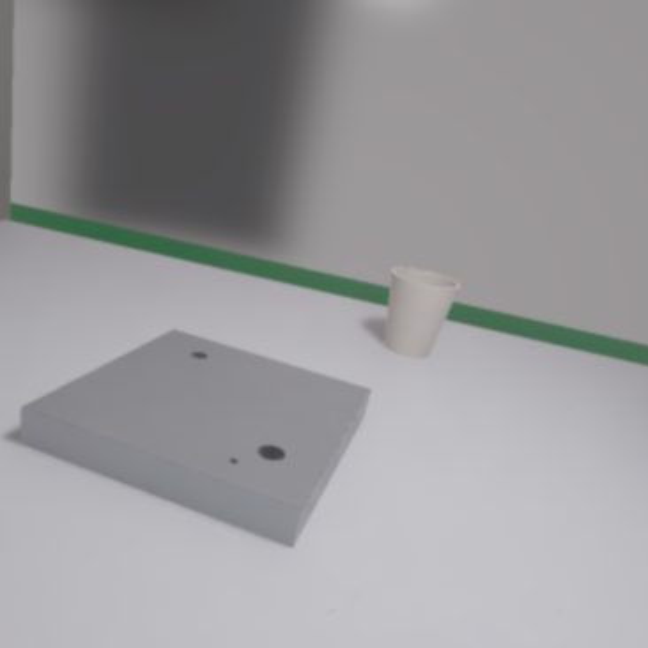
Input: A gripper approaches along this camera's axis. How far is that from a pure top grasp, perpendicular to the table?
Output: 72°
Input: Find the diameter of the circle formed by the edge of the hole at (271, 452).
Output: 21 millimeters
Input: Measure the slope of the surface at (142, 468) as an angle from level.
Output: 90°
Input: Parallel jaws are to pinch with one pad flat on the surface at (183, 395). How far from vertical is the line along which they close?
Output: 0°
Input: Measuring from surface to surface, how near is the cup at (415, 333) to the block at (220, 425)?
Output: 202 millimeters
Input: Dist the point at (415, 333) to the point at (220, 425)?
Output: 372 millimeters
